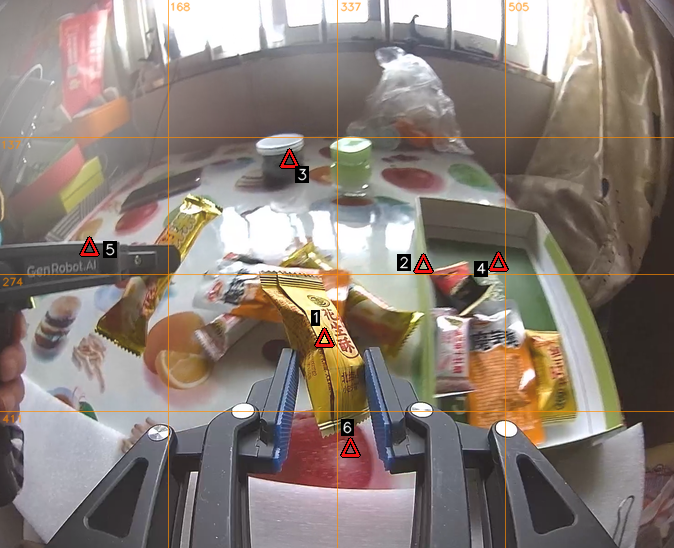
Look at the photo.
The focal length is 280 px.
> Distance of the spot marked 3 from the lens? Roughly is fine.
38 centimetres
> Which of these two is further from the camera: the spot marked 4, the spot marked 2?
the spot marked 4
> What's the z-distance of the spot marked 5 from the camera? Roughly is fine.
8 centimetres
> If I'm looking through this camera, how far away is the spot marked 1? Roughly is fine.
11 centimetres
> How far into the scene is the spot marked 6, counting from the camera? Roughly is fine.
15 centimetres
